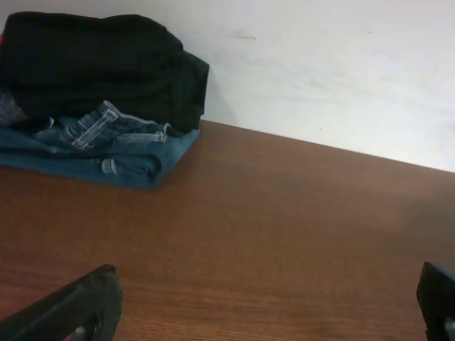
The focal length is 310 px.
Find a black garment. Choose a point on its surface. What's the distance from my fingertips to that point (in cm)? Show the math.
Where the fingertips would meet: pixel (269, 280), depth ≈ 9.5 cm
Black garment: pixel (80, 61), depth ≈ 36.0 cm
Ahead = object depth - fingertip depth = 36.0 - 9.5 = 26.5 cm
Right of the fingertips ≈ -22.7 cm
Down from the fingertips ≈ -16.4 cm
Total distance = √(ahead² + right² + down²) = √(26.5² + (-22.7)² + (-16.4)²) = 38.6 cm
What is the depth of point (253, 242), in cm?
35.6
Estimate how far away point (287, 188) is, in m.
0.472
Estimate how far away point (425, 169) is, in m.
0.667
